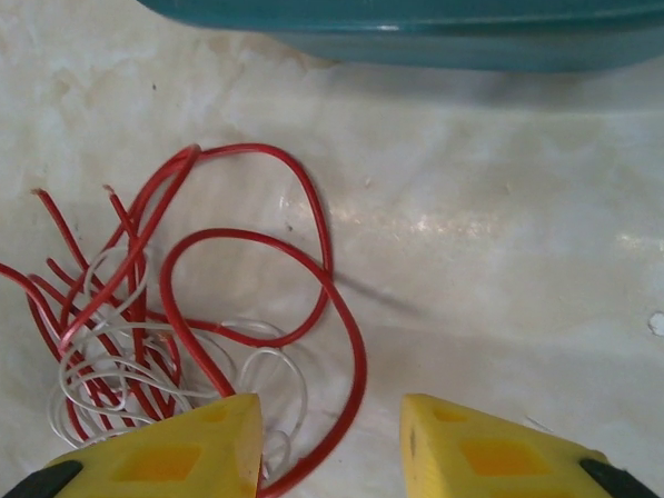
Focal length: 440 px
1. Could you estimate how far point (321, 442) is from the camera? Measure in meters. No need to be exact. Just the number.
0.15
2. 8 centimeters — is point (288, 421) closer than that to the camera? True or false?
false
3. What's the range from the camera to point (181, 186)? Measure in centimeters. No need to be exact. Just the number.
17
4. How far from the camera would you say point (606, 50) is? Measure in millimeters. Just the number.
87
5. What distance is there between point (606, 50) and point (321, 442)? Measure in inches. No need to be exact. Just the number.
5
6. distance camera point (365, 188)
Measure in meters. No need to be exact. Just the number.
0.14
